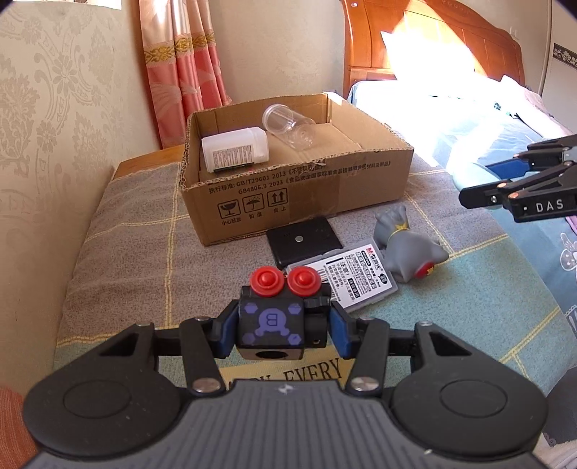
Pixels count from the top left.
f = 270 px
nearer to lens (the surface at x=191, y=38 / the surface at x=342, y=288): the surface at x=342, y=288
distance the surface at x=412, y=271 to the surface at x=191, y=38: 0.987m
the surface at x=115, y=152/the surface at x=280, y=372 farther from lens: the surface at x=115, y=152
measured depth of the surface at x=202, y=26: 0.732m
